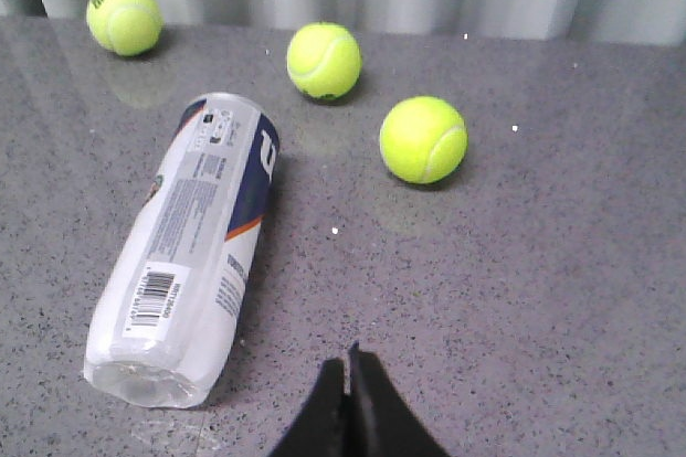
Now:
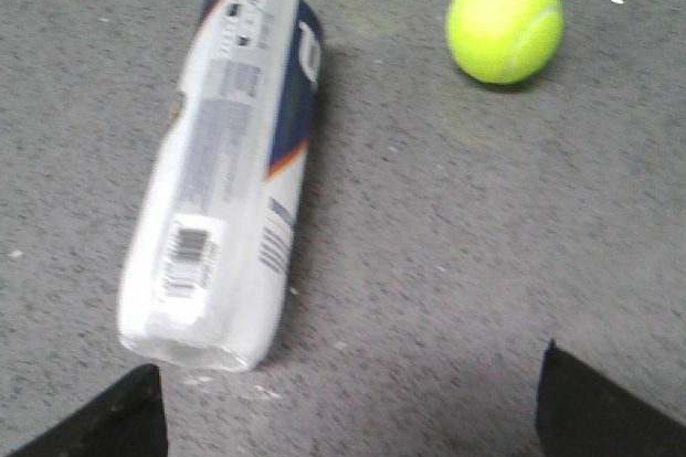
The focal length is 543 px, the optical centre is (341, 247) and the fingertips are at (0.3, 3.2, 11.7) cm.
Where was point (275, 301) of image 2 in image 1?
[227, 339]
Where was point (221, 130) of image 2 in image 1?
[191, 201]
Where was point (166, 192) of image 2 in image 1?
[139, 246]
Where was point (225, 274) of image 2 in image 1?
[186, 308]
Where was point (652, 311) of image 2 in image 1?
[548, 355]
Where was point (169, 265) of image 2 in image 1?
[137, 300]
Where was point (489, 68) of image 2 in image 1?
[412, 170]
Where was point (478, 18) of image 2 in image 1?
[402, 132]
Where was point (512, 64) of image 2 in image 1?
[429, 166]
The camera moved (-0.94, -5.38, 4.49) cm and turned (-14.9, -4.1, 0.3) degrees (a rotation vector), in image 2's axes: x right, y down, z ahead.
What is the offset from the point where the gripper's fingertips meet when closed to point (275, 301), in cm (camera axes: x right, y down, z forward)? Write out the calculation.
Match in image 1: (227, 339)
Lens distortion: small
Without the rotation = (227, 339) rotated by (14.9, 4.1, -0.3) degrees = (268, 197)
Shift in y = 197 − 301 = -104 px
Pixels from centre = 197 − 247 = -50 px
Depth = (focal length × move down − pixels from centre × move ahead) / shift = (543 × (-5.38) − (-50) × 4.49) / (-104) = (-2921.34 − (-224.5)) / (-104) = -2696.84 / (-104) = 25.9 cm
Right of the camera = (x − centre x) × depth / focal length = (275 − 341) × 25.9 / 543 = -3.1 cm
Down from the camera = (y − centre y) × depth / focal length = (301 − 247) × 25.9 / 543 = 2.6 cm
From the fingertips = (right, down, depth) − fingertips = (-3.1, 2.6, 25.9) − (0.3, 3.2, 11.7) = (-3.4, -0.6, 14.2) cm
Between the fingers? no
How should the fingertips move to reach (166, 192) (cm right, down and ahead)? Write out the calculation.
Match in image 1: (139, 246)
Lens distortion: small
Without the rotation = (139, 246) rotated by (14.9, 4.1, -0.3) degrees = (176, 104)
Shift in y = 104 − 192 = -88 px
Pixels from centre = 104 − 247 = -143 px
Depth = (focal length × move down − pixels from centre × move ahead) / shift = (543 × (-5.38) − (-143) × 4.49) / (-88) = (-2921.34 − (-642.07)) / (-88) = -2279.27 / (-88) = 25.9 cm
Right of the camera = (x − centre x) × depth / focal length = (166 − 341) × 25.9 / 543 = -8.3 cm
Down from the camera = (y − centre y) × depth / focal length = (192 − 247) × 25.9 / 543 = -2.6 cm
From the fingertips = (right, down, depth) − fingertips = (-8.3, -2.6, 25.9) − (0.3, 3.2, 11.7) = (-8.6, -5.8, 14.2) cm
Between the fingers? no
